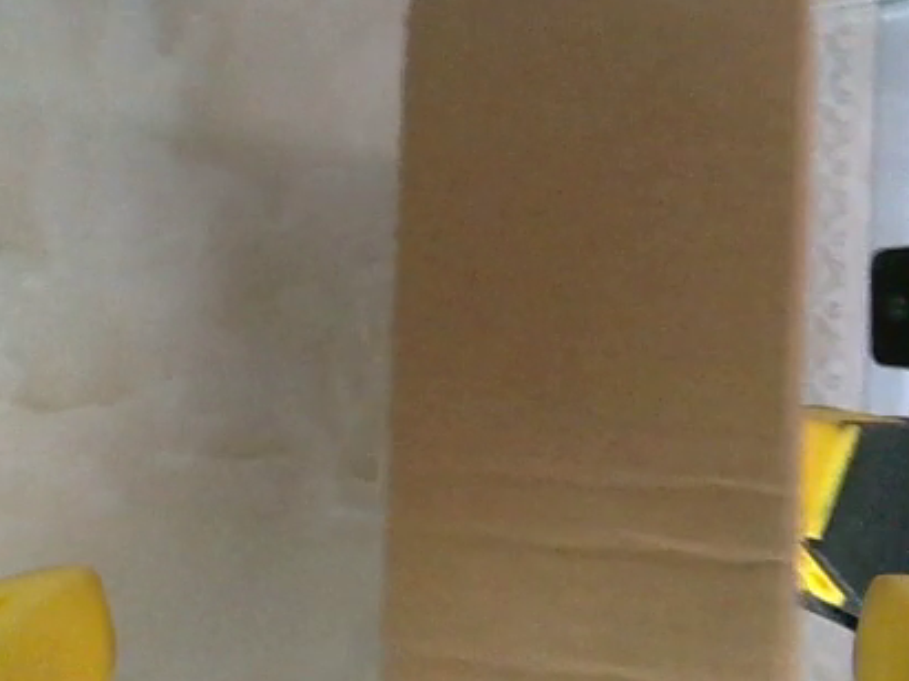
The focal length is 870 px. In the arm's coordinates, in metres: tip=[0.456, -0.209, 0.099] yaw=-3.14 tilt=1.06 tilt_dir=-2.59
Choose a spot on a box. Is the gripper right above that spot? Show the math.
Box: pixel (591, 403)
Where the gripper would land: (59, 516)
Error right in the image ~ 0.015 m
Error up in the image ~ 0.022 m
Image right, in the arm's axes = (cos(yaw), sin(yaw)) = (cos(-3.14), sin(-3.14)) = (-1.000, -0.002)
Image up, in the arm's axes = (-sin(yaw), cos(yaw)) = (0.002, -1.000)
Move = error right * image right + error up * image up = 0.015 * (-1.000, -0.002) + 0.022 * (0.002, -1.000) = (-0.015, -0.022) m
New position = tip + move = (0.456, -0.209) + (-0.015, -0.022) = (0.441, -0.231) m
Distance to move = sqrt((-0.015)**2 + (-0.022)**2) = 0.027 m
Lined up (within 0.02 m)? 0.027 >= 0.02, so no
